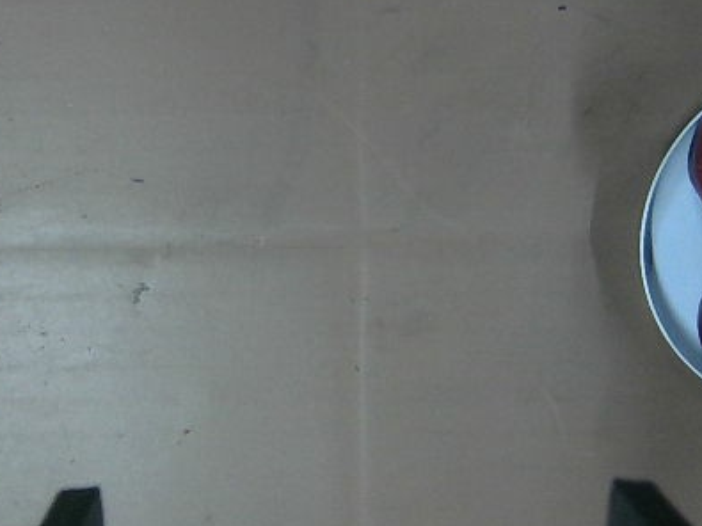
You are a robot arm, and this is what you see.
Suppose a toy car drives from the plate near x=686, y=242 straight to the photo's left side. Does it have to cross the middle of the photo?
yes

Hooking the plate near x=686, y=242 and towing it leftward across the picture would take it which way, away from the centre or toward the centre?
toward the centre

